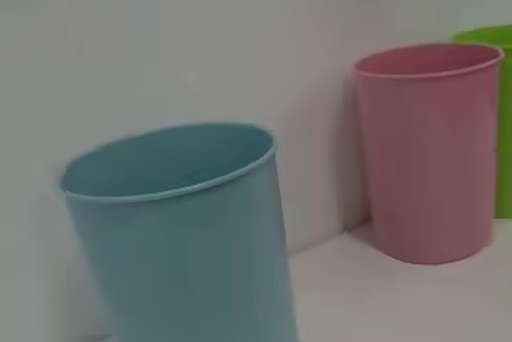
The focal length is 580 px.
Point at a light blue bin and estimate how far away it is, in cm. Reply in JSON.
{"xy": [189, 284], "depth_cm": 39.5}
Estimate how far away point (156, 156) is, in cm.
49.9
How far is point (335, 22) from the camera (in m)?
0.659
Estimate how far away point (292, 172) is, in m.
0.695
